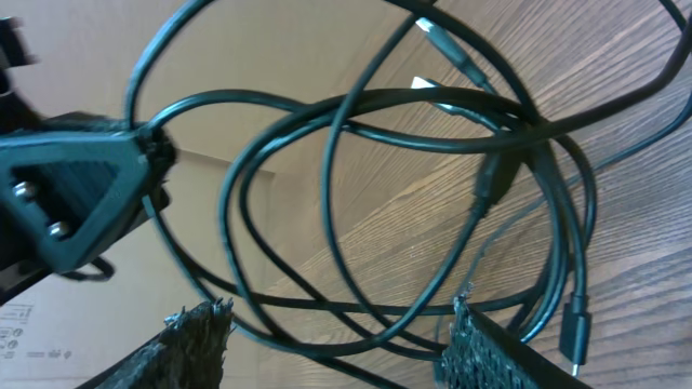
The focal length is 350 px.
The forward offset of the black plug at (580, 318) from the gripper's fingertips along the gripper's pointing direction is 3.0 centimeters.
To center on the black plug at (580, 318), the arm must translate right.
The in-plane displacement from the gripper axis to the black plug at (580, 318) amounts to 9.0 centimeters to the right and 2.8 centimeters down.
